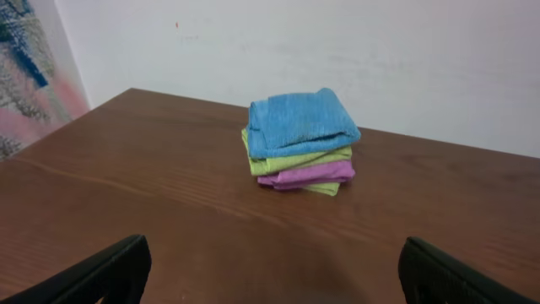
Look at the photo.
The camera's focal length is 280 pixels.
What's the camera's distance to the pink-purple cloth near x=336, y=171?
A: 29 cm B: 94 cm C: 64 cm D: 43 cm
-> D
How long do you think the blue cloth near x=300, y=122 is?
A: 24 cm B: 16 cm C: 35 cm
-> B
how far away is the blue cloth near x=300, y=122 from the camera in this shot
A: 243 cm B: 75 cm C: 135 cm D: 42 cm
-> D
